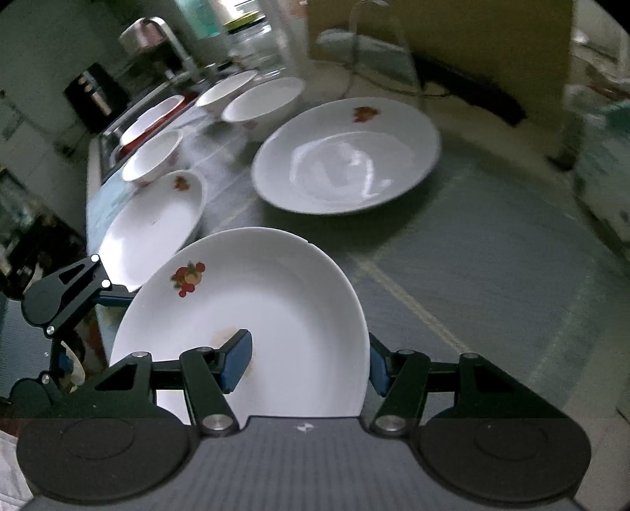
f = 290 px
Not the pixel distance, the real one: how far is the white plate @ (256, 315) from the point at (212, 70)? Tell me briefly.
Measured point to point, the white plate @ (256, 315) and the point at (212, 70) are 69.6 cm apart.
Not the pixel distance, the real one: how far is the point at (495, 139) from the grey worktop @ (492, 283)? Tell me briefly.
Measured point to point, the point at (495, 139) and the grey worktop @ (492, 283) are 17.6 cm apart.
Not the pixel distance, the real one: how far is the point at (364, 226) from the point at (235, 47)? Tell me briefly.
Measured point to point, the point at (364, 226) and the point at (235, 47) are 48.9 cm apart.
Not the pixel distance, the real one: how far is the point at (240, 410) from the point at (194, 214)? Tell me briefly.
Measured point to point, the point at (240, 410) and the point at (194, 214) are 23.0 cm apart.
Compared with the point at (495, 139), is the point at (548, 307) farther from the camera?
no
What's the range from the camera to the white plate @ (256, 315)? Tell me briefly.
Seen from the camera, the white plate @ (256, 315) lies at a depth of 17.6 cm.
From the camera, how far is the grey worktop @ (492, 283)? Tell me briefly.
The grey worktop @ (492, 283) sits 17.7 cm from the camera.
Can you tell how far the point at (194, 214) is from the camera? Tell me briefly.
The point at (194, 214) is at a depth of 31.0 cm.
